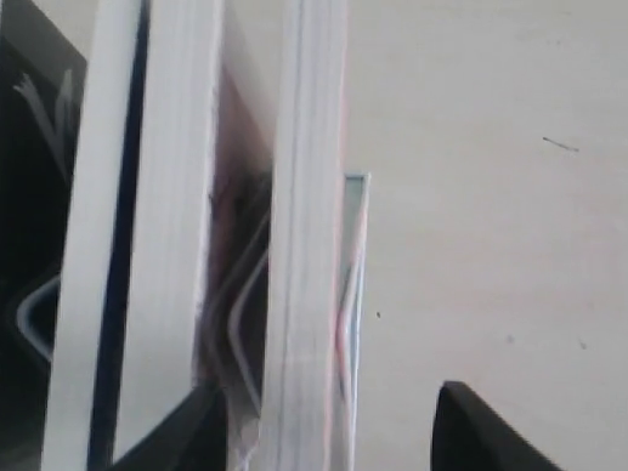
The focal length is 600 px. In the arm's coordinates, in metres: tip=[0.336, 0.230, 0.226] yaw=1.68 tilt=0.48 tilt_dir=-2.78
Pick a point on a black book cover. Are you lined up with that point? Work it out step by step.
Black book cover: at (1, 382)
Where the gripper would land: (344, 409)
Offset right in the image ≈ -0.101 m
Offset up in the image ≈ 0.002 m
Image right, in the arm's axes = (cos(yaw), sin(yaw)) = (cos(1.68), sin(1.68)) = (-0.109, 0.994)
Image up, in the arm's axes = (-sin(yaw), cos(yaw)) = (-0.994, -0.109)
Move = offset right * image right + offset up * image up = -0.101 * (-0.109, 0.994) + 0.002 * (-0.994, -0.109) = (0.009, -0.101) m
Target = tip + move = (0.336, 0.230) + (0.009, -0.101) = (0.345, 0.129) m
Distance to move = sqrt(0.009^2 + (-0.101)^2) = 0.101 m
Lined up (within 0.02 m)? 0.101 >= 0.02, so no
